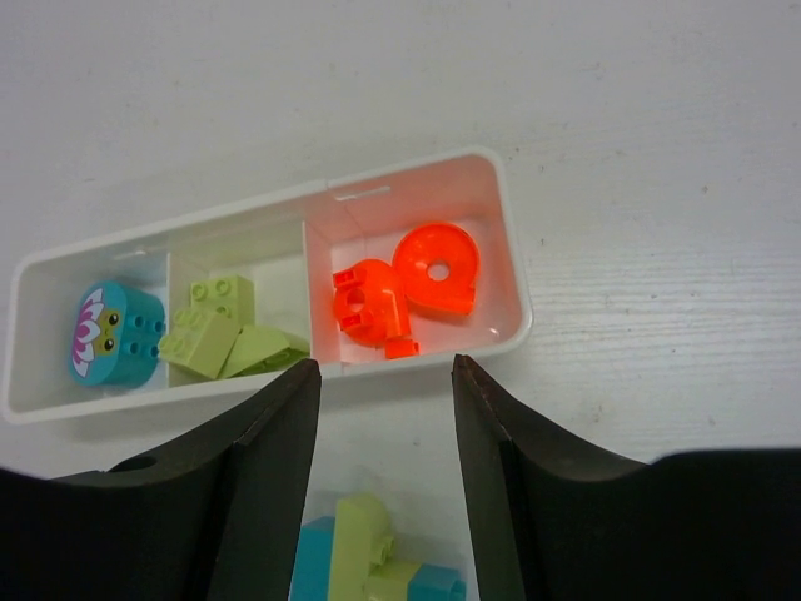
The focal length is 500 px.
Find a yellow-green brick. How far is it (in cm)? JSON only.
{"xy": [363, 531], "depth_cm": 23.3}
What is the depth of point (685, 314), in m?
0.25
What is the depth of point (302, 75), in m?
0.34
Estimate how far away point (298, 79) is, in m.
0.34
